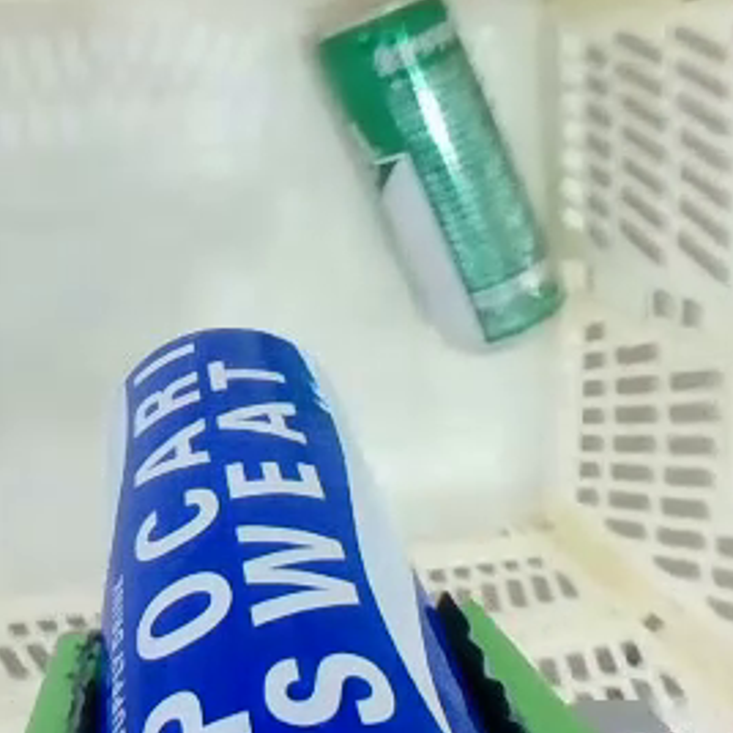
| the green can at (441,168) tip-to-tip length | 12.7 cm |
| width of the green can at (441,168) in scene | 5.0 cm |
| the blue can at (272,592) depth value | 12.1 cm |
